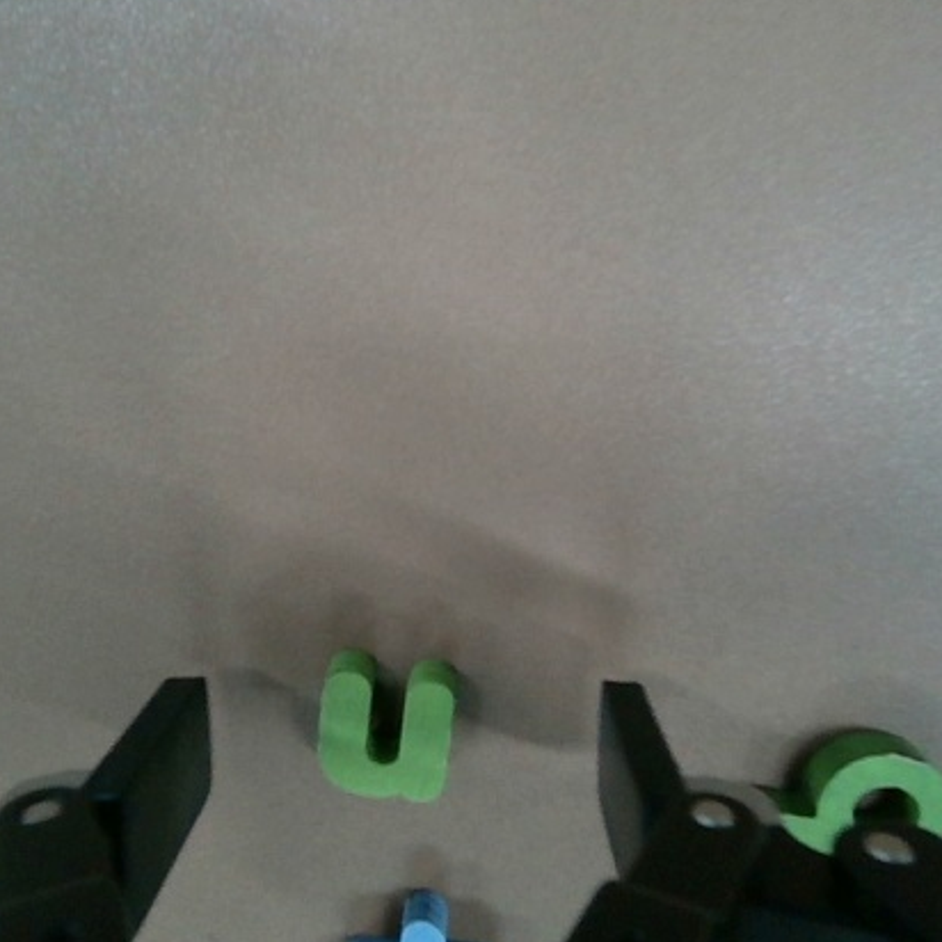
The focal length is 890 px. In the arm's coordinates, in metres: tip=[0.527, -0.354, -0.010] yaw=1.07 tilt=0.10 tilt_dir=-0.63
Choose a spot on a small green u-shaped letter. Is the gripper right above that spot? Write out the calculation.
Small green u-shaped letter: at (385, 776)
Spot straight below the gripper: (402, 749)
Offset right in the image ≈ -0.002 m
Offset up in the image ≈ 0.001 m
Image right, in the arm's axes = (cos(yaw), sin(yaw)) = (cos(1.07), sin(1.07)) = (0.480, 0.877)
Image up, in the arm's axes = (-sin(yaw), cos(yaw)) = (-0.877, 0.480)
Move = offset right * image right + offset up * image up = -0.002 * (0.480, 0.877) + 0.001 * (-0.877, 0.480) = (-0.002, -0.001) m
New position = tip + move = (0.527, -0.354) + (-0.002, -0.001) = (0.525, -0.355) m
Distance to move = sqrt((-0.002)^2 + (-0.001)^2) = 0.002 m
Lined up (within 0.02 m)? 0.002 < 0.02, so yes
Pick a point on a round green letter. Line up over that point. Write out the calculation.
Round green letter: at (860, 792)
Spot straight below the gripper: (402, 749)
Offset right in the image ≈ 0.082 m
Offset up in the image ≈ -0.003 m
Image right, in the arm's axes = (cos(yaw), sin(yaw)) = (cos(1.07), sin(1.07)) = (0.480, 0.877)
Image up, in the arm's axes = (-sin(yaw), cos(yaw)) = (-0.877, 0.480)
Move = offset right * image right + offset up * image up = 0.082 * (0.480, 0.877) + (-0.003) * (-0.877, 0.480) = (0.042, 0.070) m
New position = tip + move = (0.527, -0.354) + (0.042, 0.070) = (0.569, -0.284) m
Distance to move = sqrt(0.042^2 + 0.070^2) = 0.082 m
Already lined up (within 0.02 m)? 0.082 >= 0.02, so no
